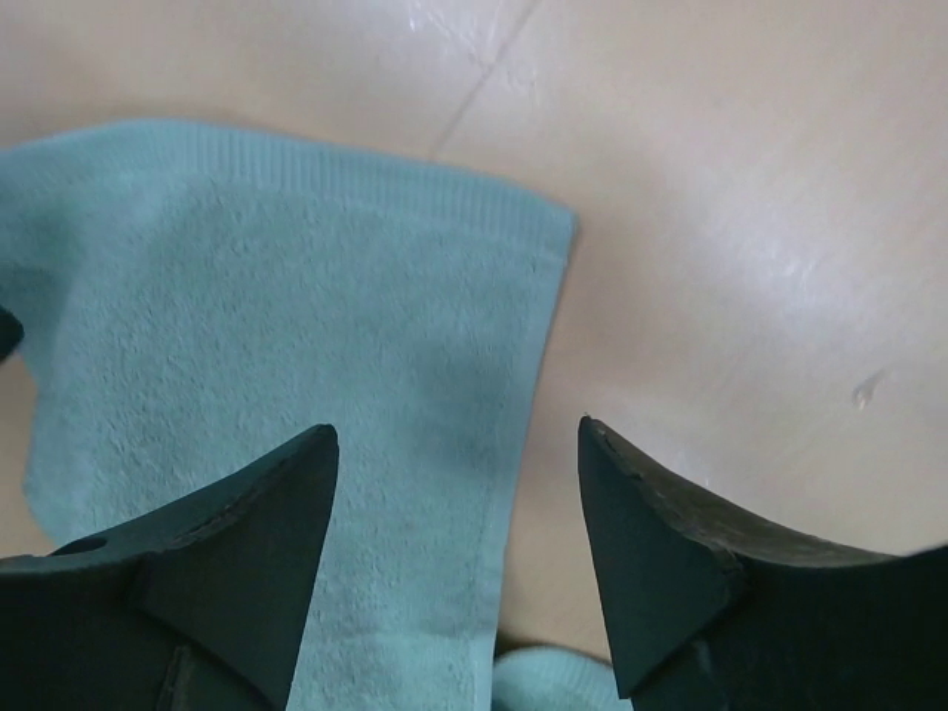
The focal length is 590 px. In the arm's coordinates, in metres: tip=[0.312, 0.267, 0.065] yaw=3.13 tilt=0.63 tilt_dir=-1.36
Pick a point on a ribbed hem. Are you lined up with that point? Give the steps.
Ribbed hem: pixel (341, 172)
Going straight down, the gripper lands at: (476, 396)
Offset right in the picture ≈ -0.037 m
Offset up in the picture ≈ 0.067 m
Picture right, in the arm's axes = (cos(yaw), sin(yaw)) = (cos(3.13), sin(3.13)) = (-1.000, 0.012)
Picture up, in the arm's axes = (-sin(yaw), cos(yaw)) = (-0.012, -1.000)
Move = offset right * picture right + offset up * picture up = -0.037 * (-1.000, 0.012) + 0.067 * (-0.012, -1.000) = (0.036, -0.067) m
Goal = tip + move = (0.312, 0.267) + (0.036, -0.067) = (0.348, 0.200) m
Length of the move = sqrt(0.036^2 + (-0.067)^2) = 0.076 m
Lined up (within 0.02 m)? 0.076 >= 0.02, so no
